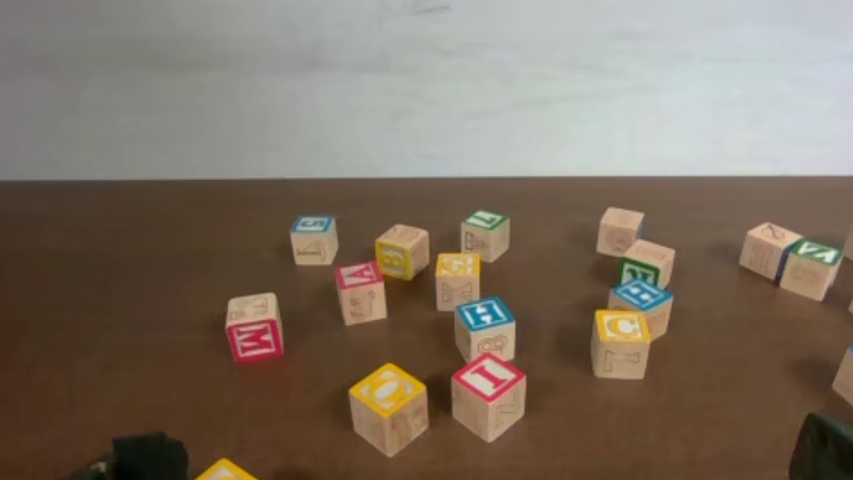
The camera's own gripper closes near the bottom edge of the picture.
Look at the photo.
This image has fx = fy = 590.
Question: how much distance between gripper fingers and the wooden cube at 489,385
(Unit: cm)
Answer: approximately 21.9 cm

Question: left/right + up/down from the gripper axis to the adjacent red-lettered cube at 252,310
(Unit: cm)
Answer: 14.1 cm left; 12.5 cm down

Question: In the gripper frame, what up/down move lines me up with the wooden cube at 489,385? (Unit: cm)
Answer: 12.7 cm down

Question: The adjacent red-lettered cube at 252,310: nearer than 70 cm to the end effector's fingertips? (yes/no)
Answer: yes

